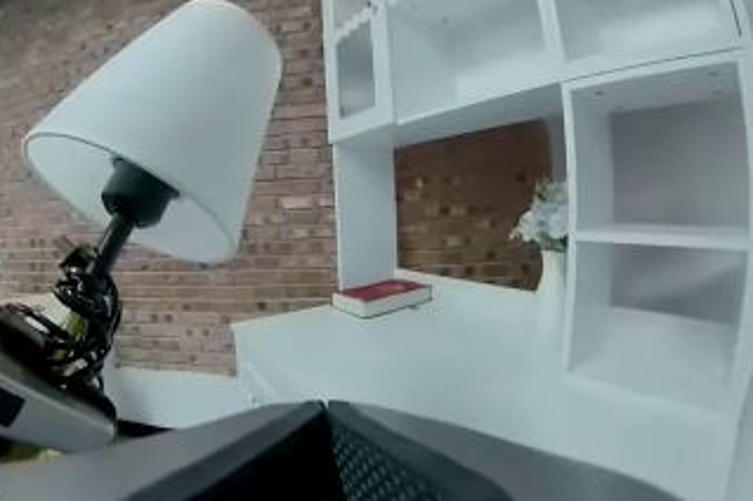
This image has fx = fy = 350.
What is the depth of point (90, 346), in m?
0.187
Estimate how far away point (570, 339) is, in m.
0.520
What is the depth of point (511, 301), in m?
0.839
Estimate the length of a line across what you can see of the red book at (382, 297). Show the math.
Physical span ~ 28.1 cm
Opposite edges: (339, 307), (429, 287)
Span in pixels = sqrt((429 - 339)**2 + (307 - 287)**2) = 92 px
